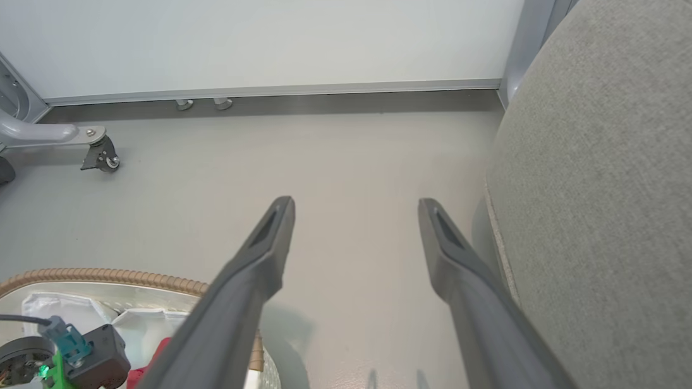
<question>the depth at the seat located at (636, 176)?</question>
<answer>Maybe 0.142 metres.</answer>
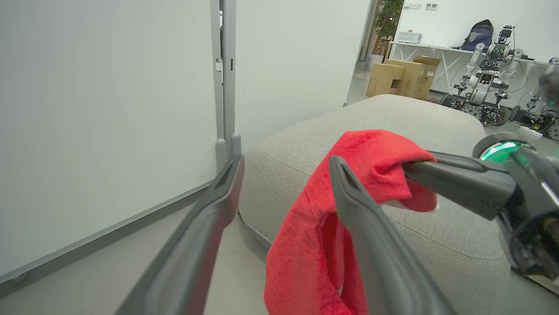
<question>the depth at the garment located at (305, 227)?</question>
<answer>Maybe 0.123 metres.</answer>
